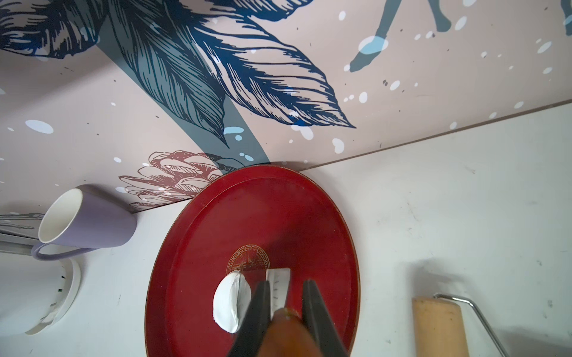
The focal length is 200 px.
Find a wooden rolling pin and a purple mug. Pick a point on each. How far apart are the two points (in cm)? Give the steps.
Wooden rolling pin: at (438, 317), depth ≈ 17.8 cm
Purple mug: at (84, 222), depth ≈ 31.3 cm
Offset across the image ≈ 45.4 cm
Depth offset = 31.3 − 17.8 = 13.5 cm
Total distance = √(offset across the image² + depth offset²) = √(45.4² + 13.5²) = 47.4 cm
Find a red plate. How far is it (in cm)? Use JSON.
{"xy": [263, 220], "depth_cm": 31.4}
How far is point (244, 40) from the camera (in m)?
0.196
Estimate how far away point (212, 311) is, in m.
0.278
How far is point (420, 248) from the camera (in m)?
0.237
